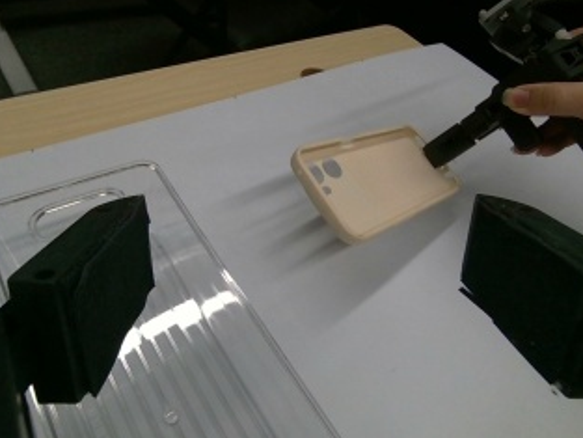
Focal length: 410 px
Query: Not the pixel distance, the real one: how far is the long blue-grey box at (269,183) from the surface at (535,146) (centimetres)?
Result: I don't see the long blue-grey box anywhere in the frame.
Query: Give a pixel on the beige phone case, and its distance along the optical axis in centimetres.
Result: (373,181), 32.2 centimetres
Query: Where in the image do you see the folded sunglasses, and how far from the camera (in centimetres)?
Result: I can't find the folded sunglasses in this picture.
